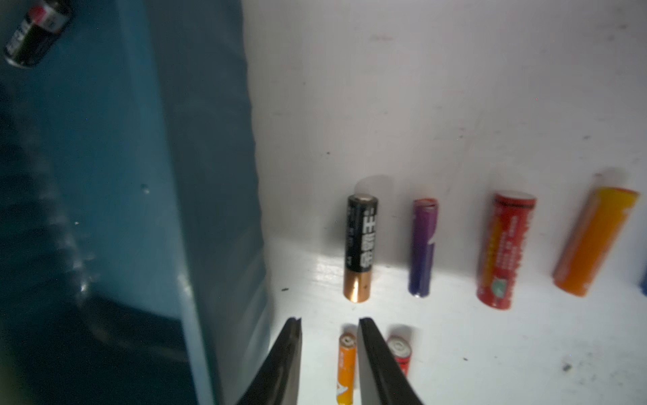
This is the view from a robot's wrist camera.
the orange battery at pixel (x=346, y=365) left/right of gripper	right
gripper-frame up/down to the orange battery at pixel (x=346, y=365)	down: 43 mm
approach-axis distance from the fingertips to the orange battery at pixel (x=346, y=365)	12 mm
